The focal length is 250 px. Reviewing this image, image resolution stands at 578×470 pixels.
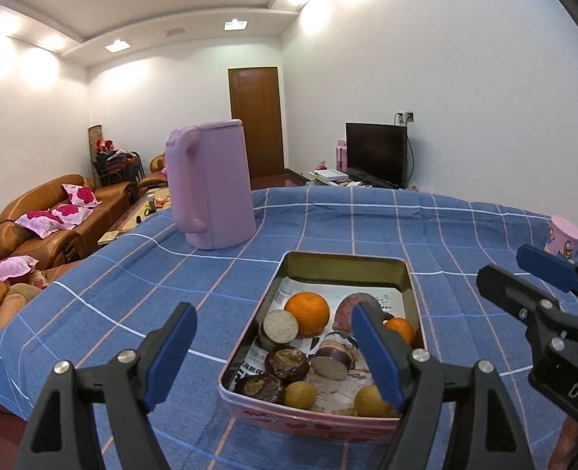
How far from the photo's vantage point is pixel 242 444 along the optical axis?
0.131 metres

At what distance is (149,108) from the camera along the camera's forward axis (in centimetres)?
329.4

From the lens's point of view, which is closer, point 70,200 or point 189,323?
point 189,323

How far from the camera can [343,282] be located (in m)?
0.308

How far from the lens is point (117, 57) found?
2698 millimetres

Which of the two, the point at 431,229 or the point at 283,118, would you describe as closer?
the point at 431,229

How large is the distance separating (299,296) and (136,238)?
0.335 metres

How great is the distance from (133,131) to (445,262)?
451.9 centimetres

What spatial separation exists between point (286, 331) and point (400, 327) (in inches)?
4.01

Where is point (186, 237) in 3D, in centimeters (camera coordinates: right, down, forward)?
(-19.2, 0.5, 43.7)

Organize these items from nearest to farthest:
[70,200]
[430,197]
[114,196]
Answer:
[430,197]
[70,200]
[114,196]

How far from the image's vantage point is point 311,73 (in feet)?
9.062

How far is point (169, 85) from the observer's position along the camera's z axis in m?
3.265

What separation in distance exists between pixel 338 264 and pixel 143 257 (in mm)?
311

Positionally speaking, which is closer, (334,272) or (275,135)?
(334,272)

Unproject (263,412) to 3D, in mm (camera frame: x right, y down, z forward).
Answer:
(-15, 114, 130)

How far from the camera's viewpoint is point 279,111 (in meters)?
4.043

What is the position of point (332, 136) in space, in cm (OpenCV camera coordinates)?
(51.6, -114.1, 269.1)

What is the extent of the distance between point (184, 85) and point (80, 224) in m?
2.938

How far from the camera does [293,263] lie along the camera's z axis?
31.1 centimetres

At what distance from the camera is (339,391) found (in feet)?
0.573

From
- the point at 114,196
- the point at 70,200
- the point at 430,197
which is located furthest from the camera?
the point at 114,196

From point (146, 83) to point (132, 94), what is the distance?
12.19 inches
